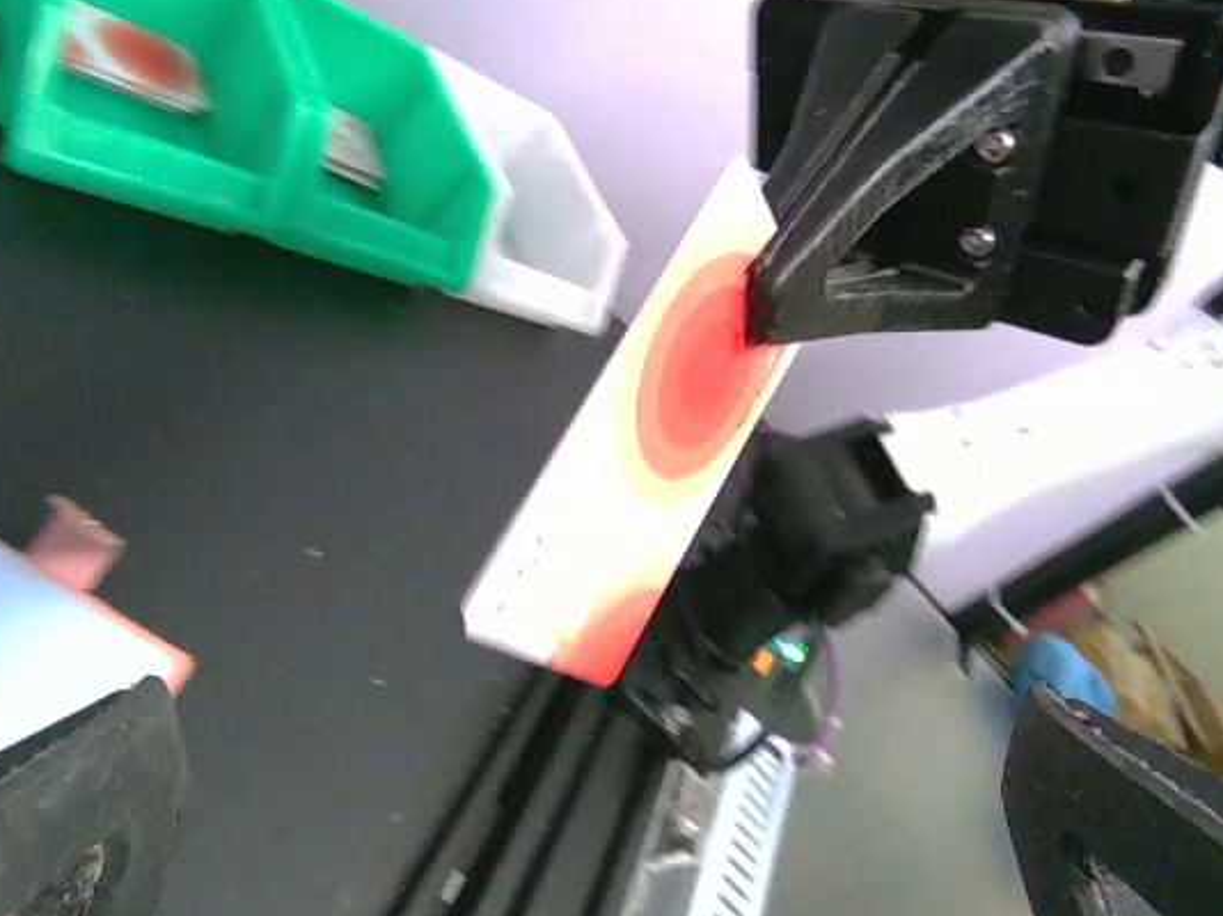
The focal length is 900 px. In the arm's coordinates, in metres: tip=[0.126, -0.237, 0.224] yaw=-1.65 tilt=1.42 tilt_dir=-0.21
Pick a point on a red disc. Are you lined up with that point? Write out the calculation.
Red disc: pixel (704, 378)
Going straight down, the gripper lands: below the image
Gap right in the image ~ 0.016 m
Gap up in the image ~ 0.075 m
Image right, in the arm's axes = (cos(yaw), sin(yaw)) = (cos(-1.65), sin(-1.65)) = (-0.079, -0.997)
Image up, in the arm's axes = (-sin(yaw), cos(yaw)) = (0.997, -0.079)
Move = gap right * image right + gap up * image up = 0.016 * (-0.079, -0.997) + 0.075 * (0.997, -0.079) = (0.074, -0.022) m
Goal = tip + move = (0.126, -0.237) + (0.074, -0.022) = (0.200, -0.259) m
Distance to move = sqrt(0.074**2 + (-0.022)**2) = 0.077 m
Lined up (within 0.02 m)? 0.077 >= 0.02, so no
